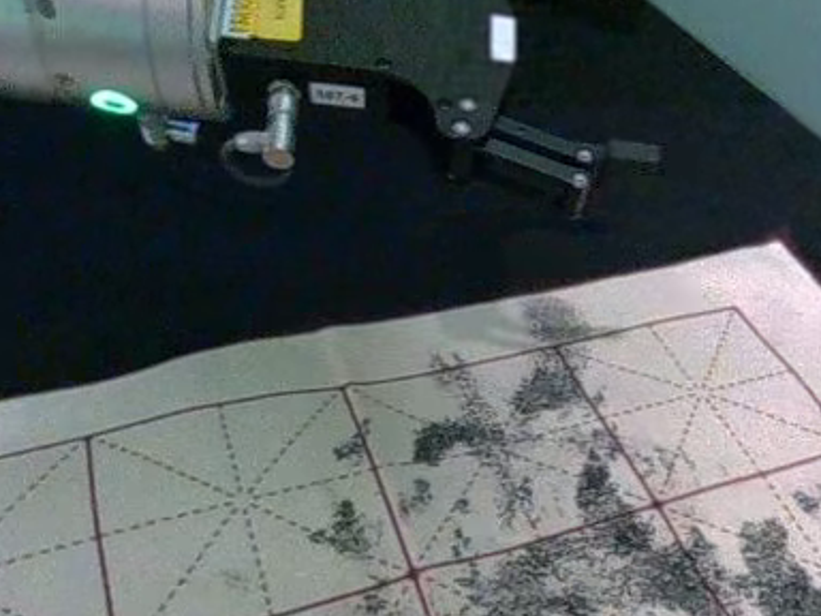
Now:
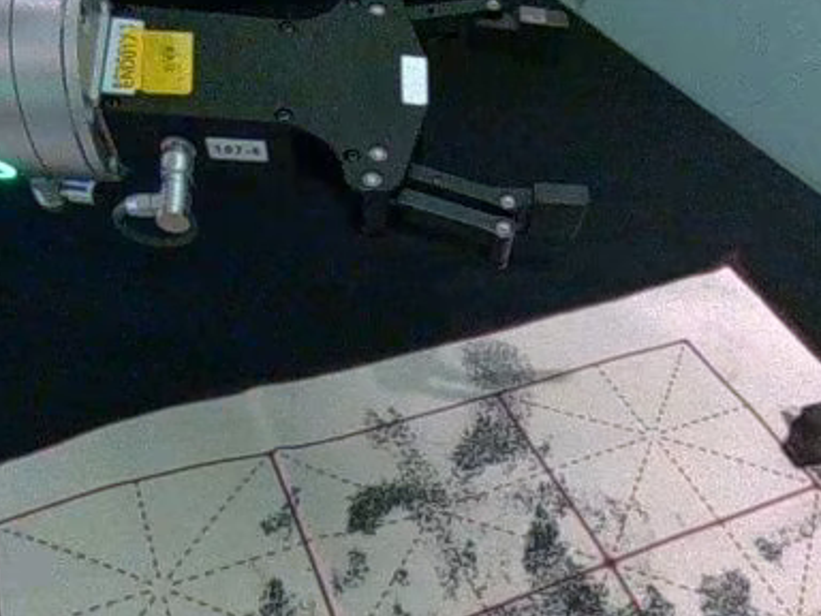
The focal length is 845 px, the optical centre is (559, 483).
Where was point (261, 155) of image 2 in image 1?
[359, 101]
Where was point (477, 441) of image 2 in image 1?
[535, 388]
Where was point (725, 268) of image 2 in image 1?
[776, 242]
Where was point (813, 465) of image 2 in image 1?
out of view
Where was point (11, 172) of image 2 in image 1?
[132, 106]
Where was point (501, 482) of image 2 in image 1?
[556, 426]
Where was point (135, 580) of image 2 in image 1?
[219, 493]
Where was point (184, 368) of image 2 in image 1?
[263, 307]
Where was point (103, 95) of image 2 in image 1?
[222, 38]
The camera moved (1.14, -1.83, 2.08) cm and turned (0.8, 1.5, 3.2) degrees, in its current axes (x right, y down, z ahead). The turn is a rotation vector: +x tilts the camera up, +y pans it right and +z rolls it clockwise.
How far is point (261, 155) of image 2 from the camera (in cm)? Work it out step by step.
In image 1: (359, 101)
Lens distortion: small
With the camera's turn undone = (359, 101) rotated by (-0.8, -1.5, -3.2) degrees = (316, 125)
Parallax in x = 316 - 261 = 55 px
Pixels from centre = 316 - 559 = -243 px
Depth = (focal length × move right - pixels from centre × move ahead) / parallax = (845 × 1.14 - (-243) × 2.08) / 55 = (963.3 - (-505.44)) / 55 = 1468.74 / 55 = 26.7 cm
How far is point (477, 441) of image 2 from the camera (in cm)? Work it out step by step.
In image 1: (535, 388)
Lens distortion: small
With the camera's turn undone = (535, 388) rotated by (-0.8, -1.5, -3.2) degrees = (508, 402)
Parallax in y = 402 - 441 = -39 px
Pixels from centre = 402 - 483 = -81 px
Depth = (focal length × move down - pixels from centre × move ahead) / parallax = (845 × (-1.83) - (-81) × 2.08) / (-39) = (-1546.35 - (-168.48)) / (-39) = -1377.87 / (-39) = 35.3 cm
